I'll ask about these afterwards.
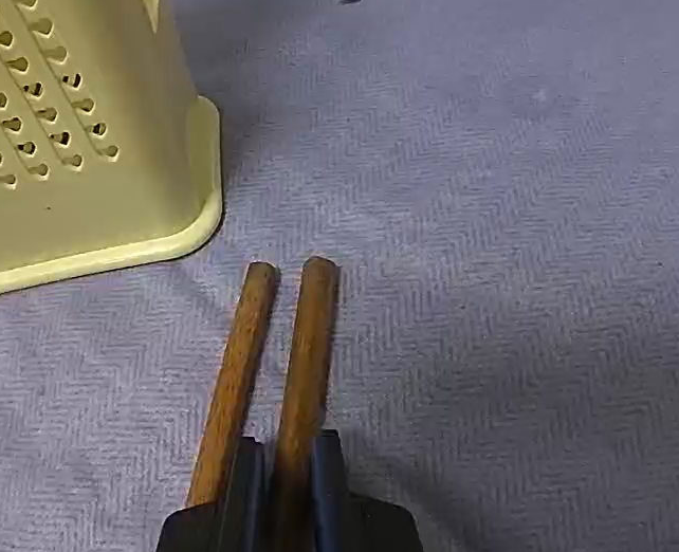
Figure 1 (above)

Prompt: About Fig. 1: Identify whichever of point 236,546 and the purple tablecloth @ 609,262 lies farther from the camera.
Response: purple tablecloth @ 609,262

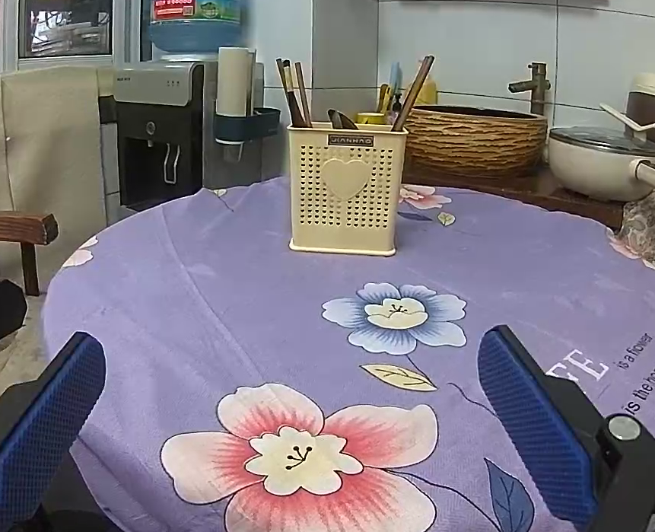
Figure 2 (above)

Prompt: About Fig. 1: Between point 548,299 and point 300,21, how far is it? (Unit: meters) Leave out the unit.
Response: 0.136

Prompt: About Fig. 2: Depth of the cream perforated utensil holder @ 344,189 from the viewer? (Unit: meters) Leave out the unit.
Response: 0.557

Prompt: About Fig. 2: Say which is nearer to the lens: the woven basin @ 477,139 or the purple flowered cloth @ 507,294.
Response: purple flowered cloth

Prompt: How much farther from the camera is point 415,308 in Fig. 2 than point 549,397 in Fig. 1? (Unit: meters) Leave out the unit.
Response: 0.327

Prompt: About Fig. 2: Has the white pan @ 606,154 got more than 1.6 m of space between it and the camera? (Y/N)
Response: N

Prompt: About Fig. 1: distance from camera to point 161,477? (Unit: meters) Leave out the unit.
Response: 0.132

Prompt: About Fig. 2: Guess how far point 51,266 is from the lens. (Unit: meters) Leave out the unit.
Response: 1.138

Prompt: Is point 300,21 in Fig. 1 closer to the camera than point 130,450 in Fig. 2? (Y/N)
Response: Y

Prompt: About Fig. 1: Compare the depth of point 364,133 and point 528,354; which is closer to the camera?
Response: point 528,354

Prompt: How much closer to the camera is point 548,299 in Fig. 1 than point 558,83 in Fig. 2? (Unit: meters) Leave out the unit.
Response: 1.050

